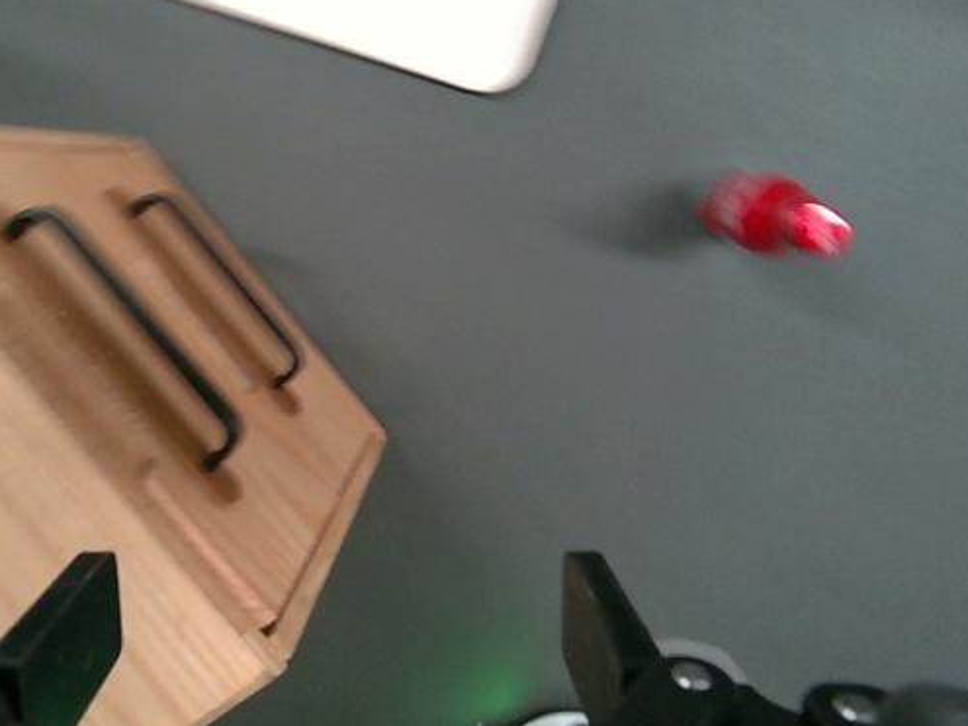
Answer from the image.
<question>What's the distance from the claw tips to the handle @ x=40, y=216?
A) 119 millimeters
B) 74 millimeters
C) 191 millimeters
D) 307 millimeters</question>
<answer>D) 307 millimeters</answer>
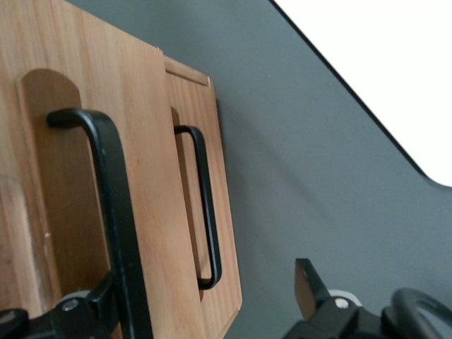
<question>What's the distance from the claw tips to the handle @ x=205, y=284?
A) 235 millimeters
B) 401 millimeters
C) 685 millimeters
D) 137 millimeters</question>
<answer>D) 137 millimeters</answer>
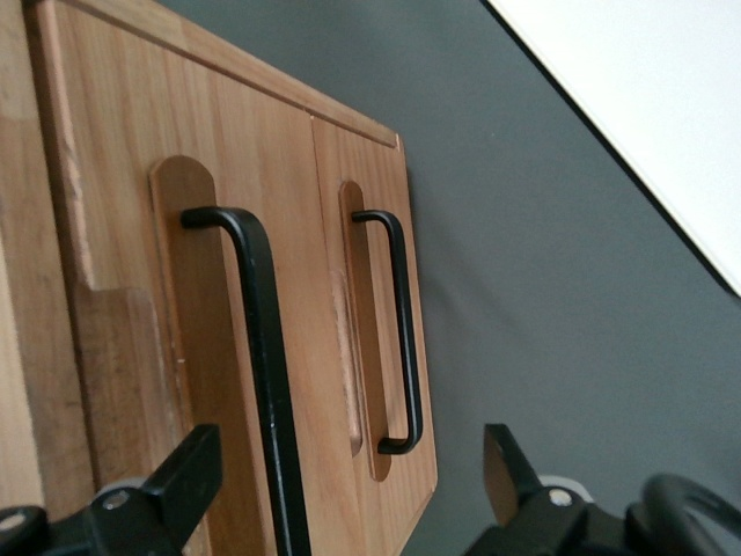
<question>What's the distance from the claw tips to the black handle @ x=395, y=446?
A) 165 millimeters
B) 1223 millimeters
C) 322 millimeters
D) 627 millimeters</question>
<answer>A) 165 millimeters</answer>
